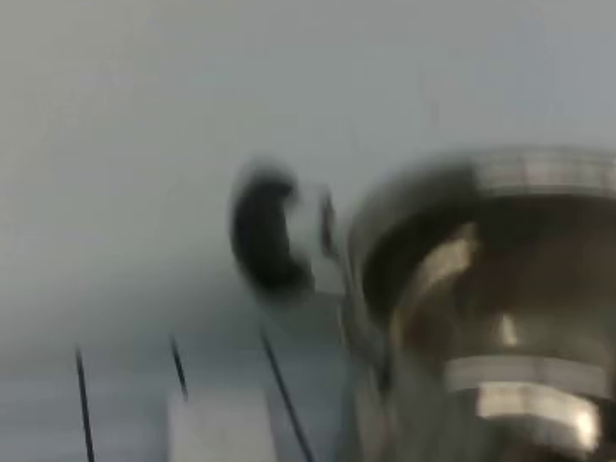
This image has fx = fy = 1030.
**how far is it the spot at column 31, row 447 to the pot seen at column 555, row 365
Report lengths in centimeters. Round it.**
Roughly 26 cm.

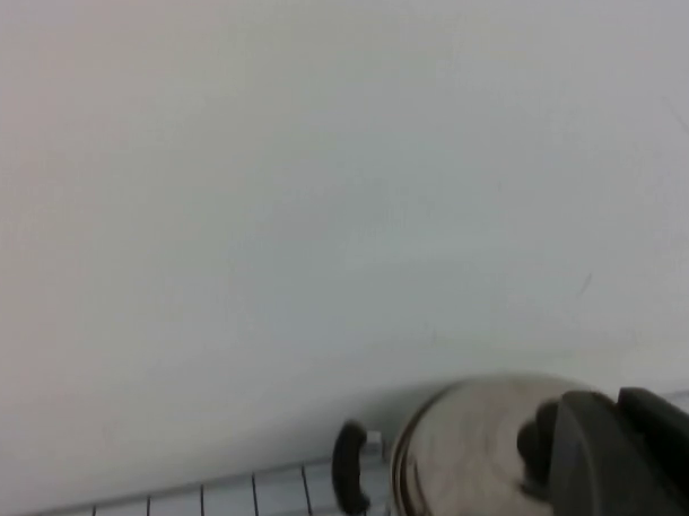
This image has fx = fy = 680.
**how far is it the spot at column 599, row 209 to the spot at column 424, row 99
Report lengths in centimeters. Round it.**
Roughly 20 cm.

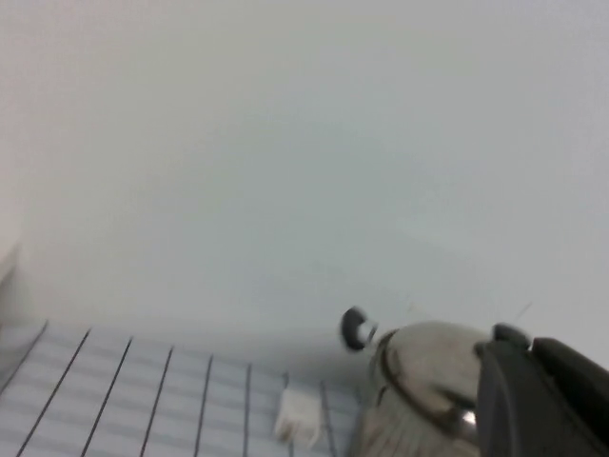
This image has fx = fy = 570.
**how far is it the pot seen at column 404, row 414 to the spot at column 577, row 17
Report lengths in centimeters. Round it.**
Roughly 46 cm.

